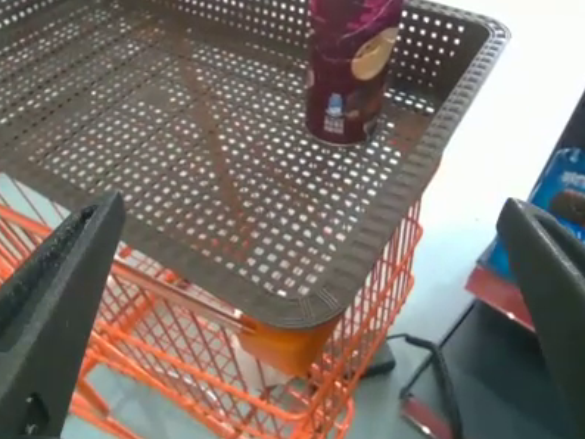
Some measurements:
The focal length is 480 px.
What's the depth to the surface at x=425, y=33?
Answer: 46 centimeters
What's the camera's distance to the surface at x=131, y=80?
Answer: 49 centimeters
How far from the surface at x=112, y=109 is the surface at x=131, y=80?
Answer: 5 centimeters
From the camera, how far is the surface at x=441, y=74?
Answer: 46 centimeters
